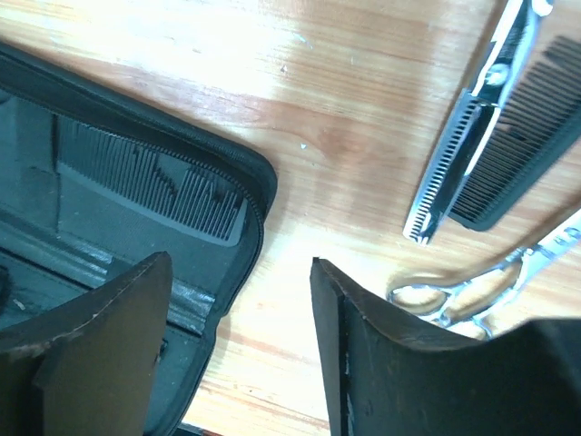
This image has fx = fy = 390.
(1) Is the black case @ (45, 181) to your left, gripper-wise?
Solution: Yes.
(2) Sideways move to line up with the straight black comb @ (575, 82), please. No need to be exact. Tell me briefly.
Solution: Looks like 4 inches to the right.
(3) What's the distance to the straight black comb @ (575, 82) from the camera position? No need to be exact. Tell me briefly.
Solution: Close to 5 inches.
(4) how far in front of the tool tip is the black case @ (45, 181), along the approach
No need to be exact. Tell me briefly.
Solution: Close to 2 inches.
